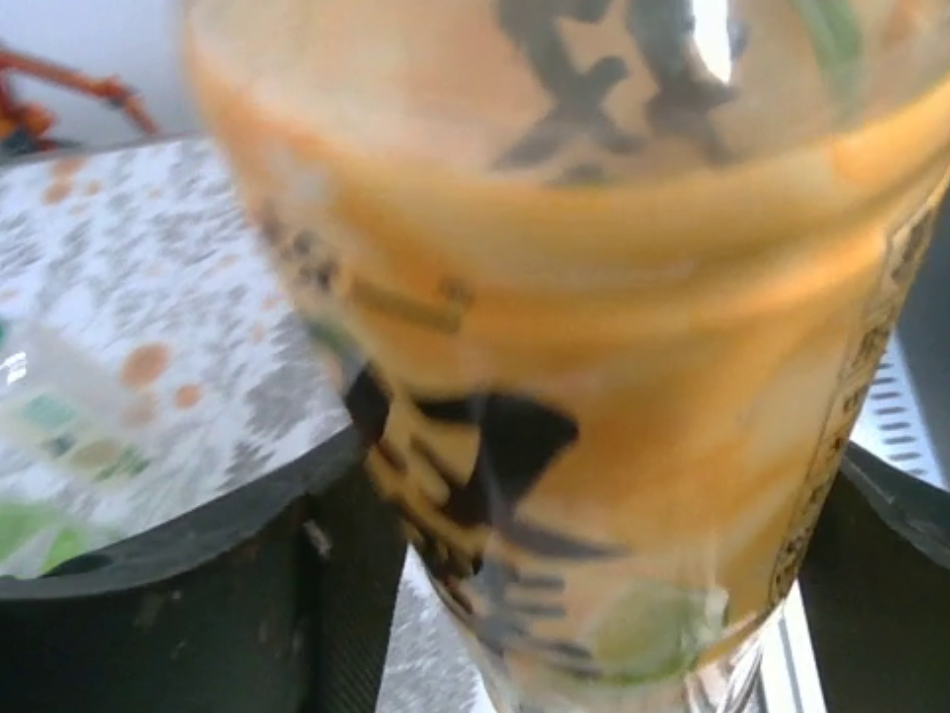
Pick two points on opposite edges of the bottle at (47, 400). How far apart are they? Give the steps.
Physical size ≈ 6.6 cm
Edge pixels: (24, 449), (73, 348)
Size in the image = √((73 - 24)² + (449 - 348)²) = 112 px
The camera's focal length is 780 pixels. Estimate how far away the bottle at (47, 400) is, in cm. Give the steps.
Distance = focal length × physical size / size in the image = 780 × 6.6 / 112 = 46.0 cm
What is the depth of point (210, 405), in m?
0.572
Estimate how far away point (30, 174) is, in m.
0.755
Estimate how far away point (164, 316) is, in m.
0.626
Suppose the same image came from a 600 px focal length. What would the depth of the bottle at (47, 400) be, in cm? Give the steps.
Distance = focal length × physical size / size in the image = 600 × 6.6 / 112 = 35.4 cm
